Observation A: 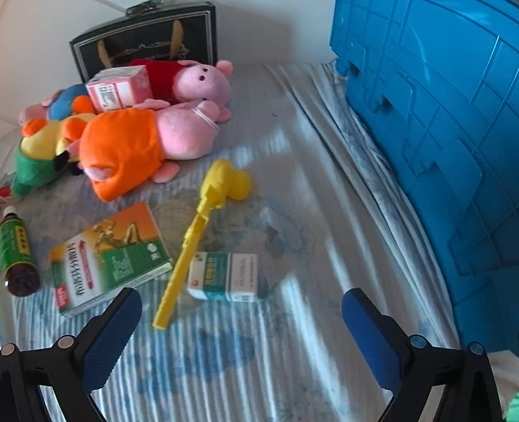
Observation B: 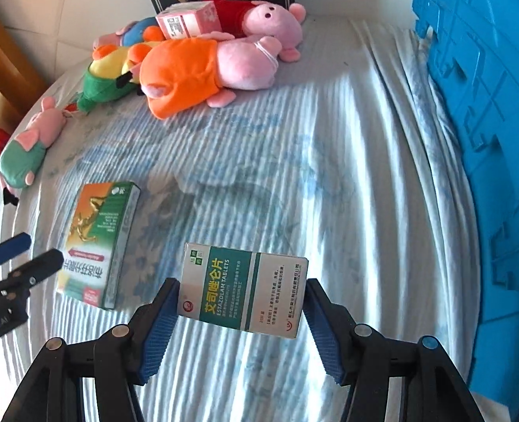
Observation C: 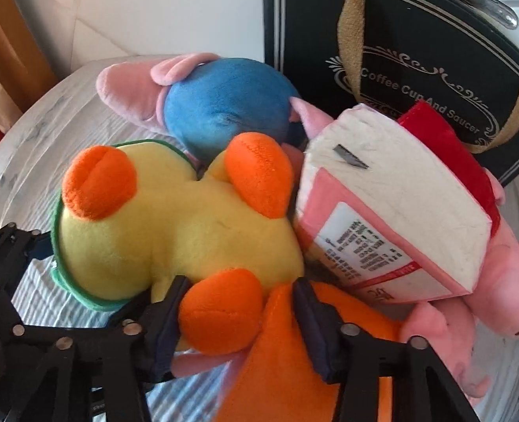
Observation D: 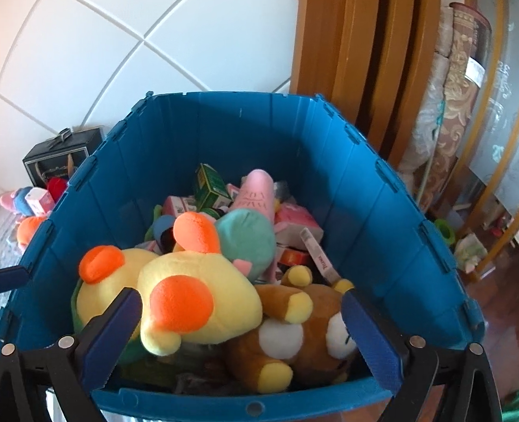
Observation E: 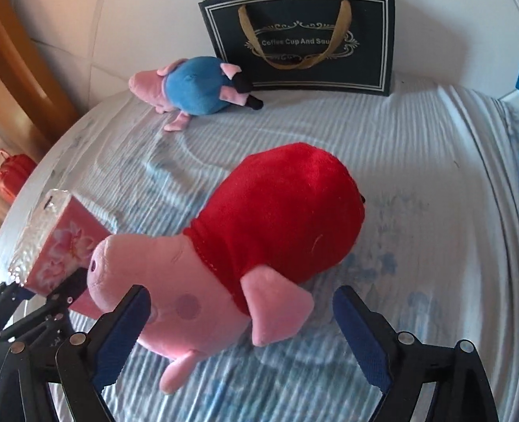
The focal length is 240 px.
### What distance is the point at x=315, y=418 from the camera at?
13.5 centimeters

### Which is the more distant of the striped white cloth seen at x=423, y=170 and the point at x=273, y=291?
The striped white cloth seen at x=423, y=170

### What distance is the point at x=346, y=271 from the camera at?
20.1 centimeters

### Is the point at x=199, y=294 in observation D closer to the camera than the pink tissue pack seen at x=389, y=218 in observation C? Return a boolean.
False

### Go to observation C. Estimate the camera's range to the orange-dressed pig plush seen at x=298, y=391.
7.5 centimeters

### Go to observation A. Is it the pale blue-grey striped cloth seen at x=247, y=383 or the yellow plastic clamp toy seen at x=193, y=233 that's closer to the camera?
The pale blue-grey striped cloth

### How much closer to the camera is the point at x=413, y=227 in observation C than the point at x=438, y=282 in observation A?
14.3 centimeters

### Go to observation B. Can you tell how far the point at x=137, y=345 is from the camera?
6.4 centimeters

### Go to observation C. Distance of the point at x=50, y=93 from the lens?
32.6 centimeters

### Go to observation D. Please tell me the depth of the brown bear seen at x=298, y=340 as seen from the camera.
20.7 centimeters

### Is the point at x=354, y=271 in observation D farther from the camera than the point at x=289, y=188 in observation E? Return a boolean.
True

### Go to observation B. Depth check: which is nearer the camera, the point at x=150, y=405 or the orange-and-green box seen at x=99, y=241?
The point at x=150, y=405

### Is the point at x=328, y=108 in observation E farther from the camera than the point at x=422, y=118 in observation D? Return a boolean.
False

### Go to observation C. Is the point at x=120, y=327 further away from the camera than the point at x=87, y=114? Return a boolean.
False

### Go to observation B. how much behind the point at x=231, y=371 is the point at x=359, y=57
14.3 centimeters

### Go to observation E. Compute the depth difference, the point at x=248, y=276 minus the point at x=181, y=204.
-14.2 centimeters

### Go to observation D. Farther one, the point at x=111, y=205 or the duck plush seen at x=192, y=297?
The point at x=111, y=205

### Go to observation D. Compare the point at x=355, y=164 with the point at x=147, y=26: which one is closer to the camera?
The point at x=355, y=164

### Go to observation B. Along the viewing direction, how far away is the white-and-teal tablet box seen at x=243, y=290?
10.1 centimeters

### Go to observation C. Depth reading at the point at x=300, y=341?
9.0 centimeters

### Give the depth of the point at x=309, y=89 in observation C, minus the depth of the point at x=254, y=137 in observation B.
-8.2 centimeters

